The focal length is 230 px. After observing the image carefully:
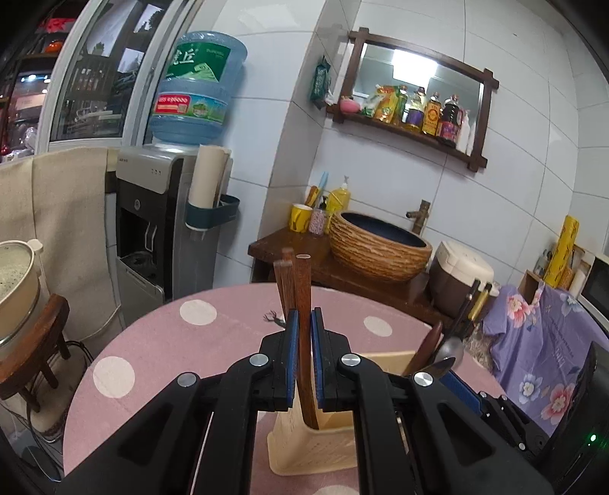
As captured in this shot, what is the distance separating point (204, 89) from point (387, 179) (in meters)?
0.826

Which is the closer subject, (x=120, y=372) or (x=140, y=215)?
(x=120, y=372)

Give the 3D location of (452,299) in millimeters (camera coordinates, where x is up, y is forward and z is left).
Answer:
(-130, 578, -433)

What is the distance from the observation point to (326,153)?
1023 millimetres

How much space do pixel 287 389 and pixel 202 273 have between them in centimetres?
85.6

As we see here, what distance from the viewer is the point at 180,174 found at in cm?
53.5

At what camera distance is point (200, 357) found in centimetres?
30.0

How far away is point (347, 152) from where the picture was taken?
3.256ft

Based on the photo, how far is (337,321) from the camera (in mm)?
481

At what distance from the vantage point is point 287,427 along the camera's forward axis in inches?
5.77

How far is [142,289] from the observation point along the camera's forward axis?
66.5 cm

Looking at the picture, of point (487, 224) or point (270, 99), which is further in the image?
point (487, 224)

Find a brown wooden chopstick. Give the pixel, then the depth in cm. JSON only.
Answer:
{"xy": [304, 304], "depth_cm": 12.7}

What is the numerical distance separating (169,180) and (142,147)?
238mm

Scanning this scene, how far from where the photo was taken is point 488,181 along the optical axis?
31.81 inches

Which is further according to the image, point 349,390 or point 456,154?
point 456,154

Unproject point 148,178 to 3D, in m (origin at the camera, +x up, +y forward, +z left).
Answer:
(0.214, 0.518, 0.436)

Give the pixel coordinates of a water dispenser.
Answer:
[152, 228]

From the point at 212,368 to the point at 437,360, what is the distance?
288mm

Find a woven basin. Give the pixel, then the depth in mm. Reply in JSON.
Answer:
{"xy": [378, 243], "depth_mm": 646}
